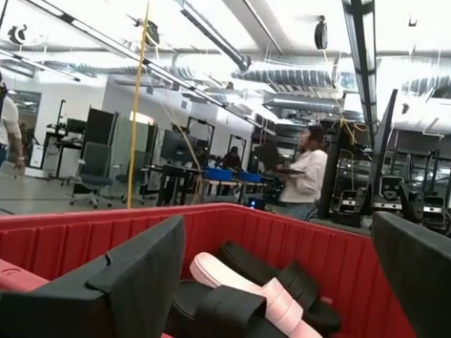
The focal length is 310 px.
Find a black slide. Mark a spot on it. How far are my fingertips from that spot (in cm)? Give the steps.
Where the fingertips would meet: pixel (278, 223), depth ≈ 11.0 cm
Black slide: pixel (321, 317), depth ≈ 52.7 cm
Forward = object depth − fingertip depth = 52.7 − 11.0 = 41.7 cm
Right of the fingertips ≈ 11.4 cm
Down from the fingertips ≈ 23.5 cm
Total distance = √(forward² + right² + down²) = √(41.7² + 11.4² + 23.5²) = 49.2 cm
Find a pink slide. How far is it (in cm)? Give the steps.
Pixel: (210, 270)
Opposite edges: (196, 256), (300, 318)
Size in pixels = √((300 − 196)² + (318 − 256)²) = 121 px
Real size ≈ 19.3 cm
Depth = focal length × real size / size in pixels = 310 × 19.3 / 121 = 49.4 cm
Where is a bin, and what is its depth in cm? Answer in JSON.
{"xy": [31, 252], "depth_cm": 29.4}
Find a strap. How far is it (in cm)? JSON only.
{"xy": [226, 309], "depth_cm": 37.6}
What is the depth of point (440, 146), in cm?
542.3
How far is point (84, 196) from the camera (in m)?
5.357
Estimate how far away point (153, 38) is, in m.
4.883
